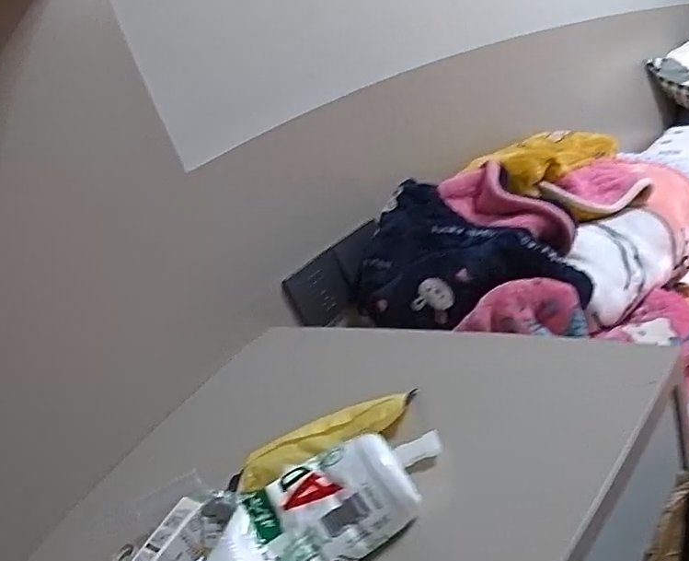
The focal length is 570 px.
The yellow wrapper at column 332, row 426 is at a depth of 388 mm.
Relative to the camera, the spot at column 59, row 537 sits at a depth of 498 mm.
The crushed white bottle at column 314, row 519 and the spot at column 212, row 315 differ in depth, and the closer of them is the crushed white bottle at column 314, row 519.
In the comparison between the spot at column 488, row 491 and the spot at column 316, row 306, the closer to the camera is the spot at column 488, row 491.
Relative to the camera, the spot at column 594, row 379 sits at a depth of 328 mm.
